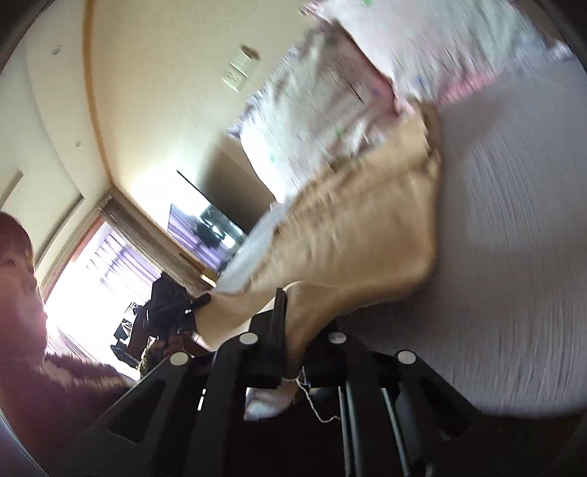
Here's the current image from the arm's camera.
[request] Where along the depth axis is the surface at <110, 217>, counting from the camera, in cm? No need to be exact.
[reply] 213
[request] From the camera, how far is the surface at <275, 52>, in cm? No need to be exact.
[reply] 52
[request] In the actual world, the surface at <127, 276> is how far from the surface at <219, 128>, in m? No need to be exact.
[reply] 3.30
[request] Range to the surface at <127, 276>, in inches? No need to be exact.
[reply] 115
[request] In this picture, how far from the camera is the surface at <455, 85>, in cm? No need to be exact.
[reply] 28
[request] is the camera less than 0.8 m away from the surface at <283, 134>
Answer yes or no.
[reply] yes
